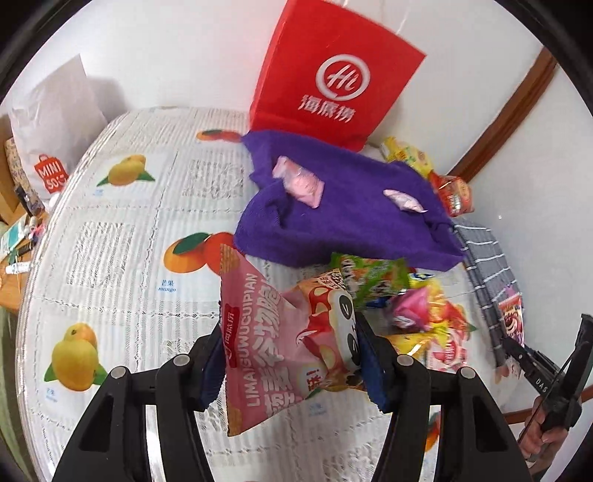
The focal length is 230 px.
How far away does the point at (192, 357) sit from the point where this was shot?
Answer: The camera is 75 millimetres from the point at (192, 357).
Tell me the distance from the viewpoint to the point at (329, 391).
Answer: Close to 180 millimetres.
Depth estimate for the point at (287, 161), please.
Answer: Its depth is about 292 millimetres.
Can you estimate how far the point at (391, 83) is from the point at (192, 357)?
Answer: Looks like 436 millimetres.
